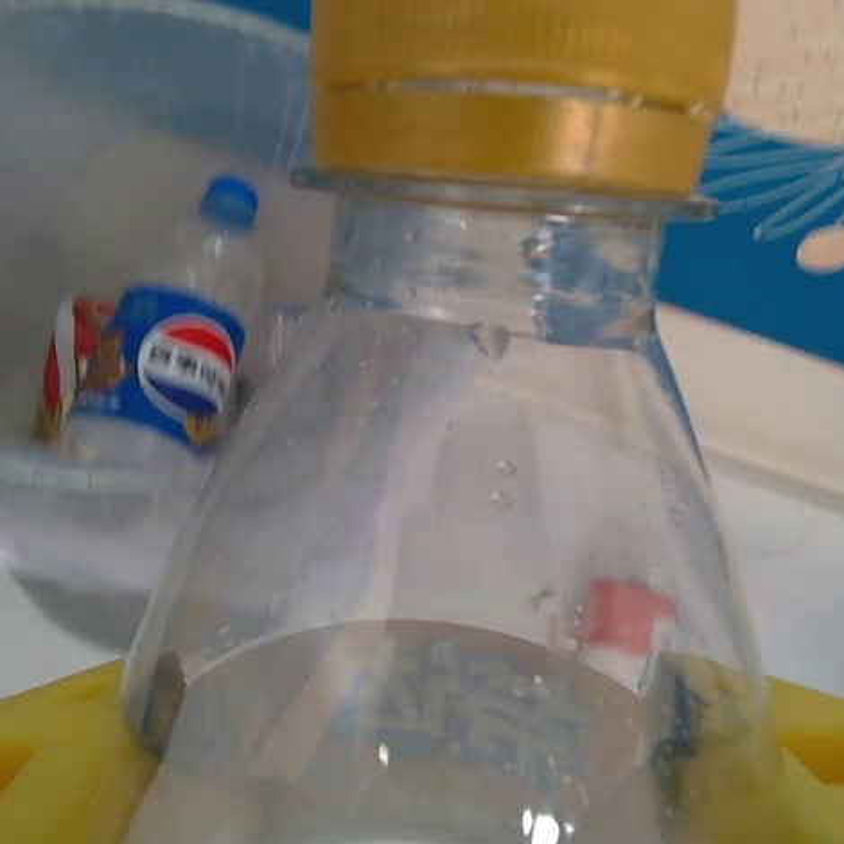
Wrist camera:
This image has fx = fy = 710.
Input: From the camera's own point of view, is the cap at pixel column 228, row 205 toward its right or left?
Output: left
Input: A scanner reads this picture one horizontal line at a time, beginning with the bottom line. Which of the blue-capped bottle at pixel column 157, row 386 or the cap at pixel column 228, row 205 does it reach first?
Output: the blue-capped bottle
